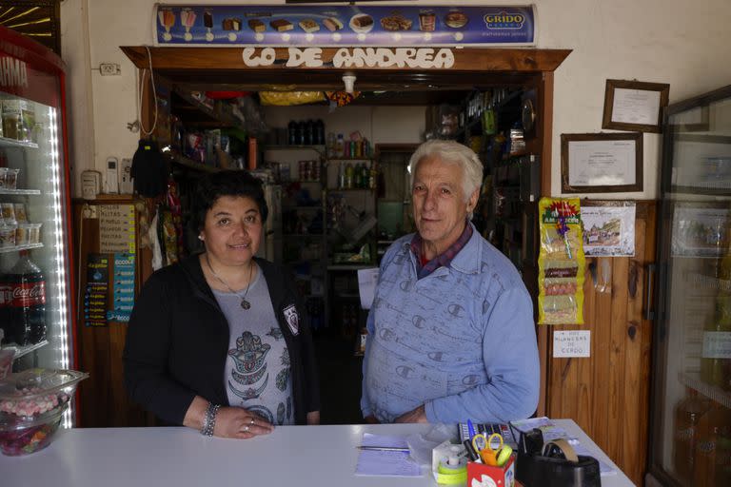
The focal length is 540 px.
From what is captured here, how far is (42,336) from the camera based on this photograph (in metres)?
2.67

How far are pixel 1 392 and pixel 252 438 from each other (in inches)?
29.6

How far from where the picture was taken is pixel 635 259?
2979mm

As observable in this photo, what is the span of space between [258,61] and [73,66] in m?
0.98

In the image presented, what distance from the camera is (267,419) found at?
1.87m

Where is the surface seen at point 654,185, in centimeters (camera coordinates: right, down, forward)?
(160, -32, 297)

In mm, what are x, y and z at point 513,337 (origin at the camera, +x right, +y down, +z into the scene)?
(465, 295, 1683)

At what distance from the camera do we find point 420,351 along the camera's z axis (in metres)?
1.82

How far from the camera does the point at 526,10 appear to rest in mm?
2783

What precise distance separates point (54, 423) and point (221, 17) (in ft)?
6.77

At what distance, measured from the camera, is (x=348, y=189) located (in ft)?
24.4

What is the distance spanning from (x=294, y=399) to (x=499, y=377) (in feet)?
2.51

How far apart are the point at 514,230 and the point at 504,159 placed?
0.60 metres

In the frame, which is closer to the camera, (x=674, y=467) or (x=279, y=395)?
(x=279, y=395)

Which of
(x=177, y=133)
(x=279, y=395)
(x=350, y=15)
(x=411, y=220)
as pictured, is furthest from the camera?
(x=411, y=220)

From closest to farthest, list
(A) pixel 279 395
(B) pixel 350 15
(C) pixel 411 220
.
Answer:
(A) pixel 279 395
(B) pixel 350 15
(C) pixel 411 220

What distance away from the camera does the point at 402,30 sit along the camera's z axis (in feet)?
9.05

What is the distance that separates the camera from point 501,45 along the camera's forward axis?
2.80m

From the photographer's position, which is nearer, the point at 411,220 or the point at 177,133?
the point at 177,133

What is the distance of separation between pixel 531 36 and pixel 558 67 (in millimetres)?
232

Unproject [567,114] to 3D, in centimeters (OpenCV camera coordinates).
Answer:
(110, -70, 292)

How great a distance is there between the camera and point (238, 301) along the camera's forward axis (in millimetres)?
1949
